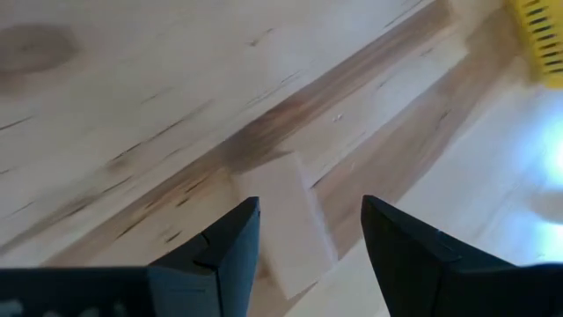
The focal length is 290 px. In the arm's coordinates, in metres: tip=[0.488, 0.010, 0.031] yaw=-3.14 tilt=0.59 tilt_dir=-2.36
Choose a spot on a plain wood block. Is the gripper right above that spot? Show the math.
Plain wood block: at (286, 219)
Going straight down, the gripper lands at: (277, 199)
Error right in the image: about 0.005 m
Error up in the image: about -0.011 m
Image right, in the arm's axes = (cos(yaw), sin(yaw)) = (cos(-3.14), sin(-3.14)) = (-1.000, -0.002)
Image up, in the arm's axes = (-sin(yaw), cos(yaw)) = (0.002, -1.000)
Move = error right * image right + error up * image up = 0.005 * (-1.000, -0.002) + (-0.011) * (0.002, -1.000) = (-0.005, 0.011) m
Goal = tip + move = (0.488, 0.010) + (-0.005, 0.011) = (0.483, 0.021) m
Distance to move = sqrt((-0.005)^2 + 0.011^2) = 0.012 m
Lined up (within 0.02 m)? 0.012 < 0.02, so yes
